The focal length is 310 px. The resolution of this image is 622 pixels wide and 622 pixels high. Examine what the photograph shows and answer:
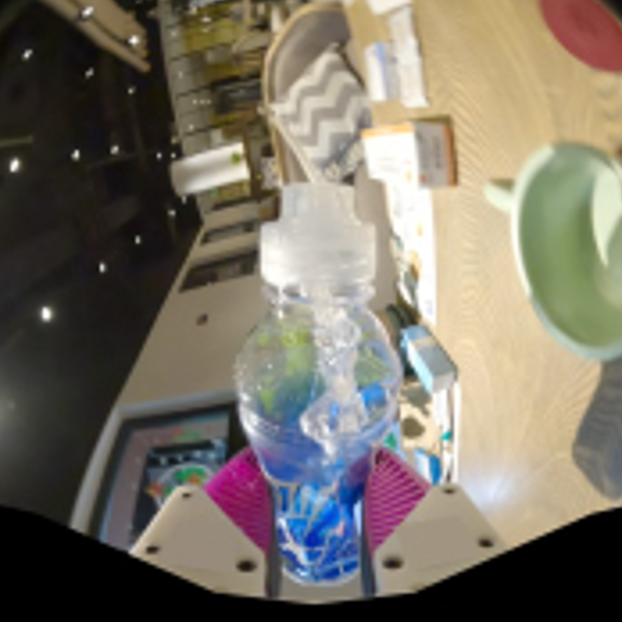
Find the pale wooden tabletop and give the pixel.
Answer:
[452,66]

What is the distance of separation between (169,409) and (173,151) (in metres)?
5.020

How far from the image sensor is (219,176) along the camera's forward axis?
15.195 feet

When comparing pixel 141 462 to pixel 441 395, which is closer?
pixel 441 395

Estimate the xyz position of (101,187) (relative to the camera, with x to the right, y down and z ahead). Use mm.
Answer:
(-2668, -1591, 3068)

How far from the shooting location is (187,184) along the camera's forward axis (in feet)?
15.153

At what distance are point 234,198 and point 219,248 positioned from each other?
175.6 cm

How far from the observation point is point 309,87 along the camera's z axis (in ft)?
3.154

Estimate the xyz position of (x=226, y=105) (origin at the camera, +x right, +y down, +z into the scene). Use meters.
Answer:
(-1.601, -3.901, 4.804)

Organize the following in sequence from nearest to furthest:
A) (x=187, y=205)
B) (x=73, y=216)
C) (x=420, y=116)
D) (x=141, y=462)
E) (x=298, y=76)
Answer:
1. (x=420, y=116)
2. (x=298, y=76)
3. (x=141, y=462)
4. (x=73, y=216)
5. (x=187, y=205)

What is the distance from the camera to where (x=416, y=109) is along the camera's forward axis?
32.5 centimetres

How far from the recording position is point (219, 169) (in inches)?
180.12

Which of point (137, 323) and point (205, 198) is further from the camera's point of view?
point (205, 198)

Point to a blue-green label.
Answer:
(316,405)

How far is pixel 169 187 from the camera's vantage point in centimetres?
458.5

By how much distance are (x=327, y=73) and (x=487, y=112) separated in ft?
3.253

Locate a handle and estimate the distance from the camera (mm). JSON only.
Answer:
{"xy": [498, 194], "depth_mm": 161}

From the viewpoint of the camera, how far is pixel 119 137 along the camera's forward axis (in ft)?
12.142

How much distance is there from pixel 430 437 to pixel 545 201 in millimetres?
481

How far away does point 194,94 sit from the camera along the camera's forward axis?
4.593 m
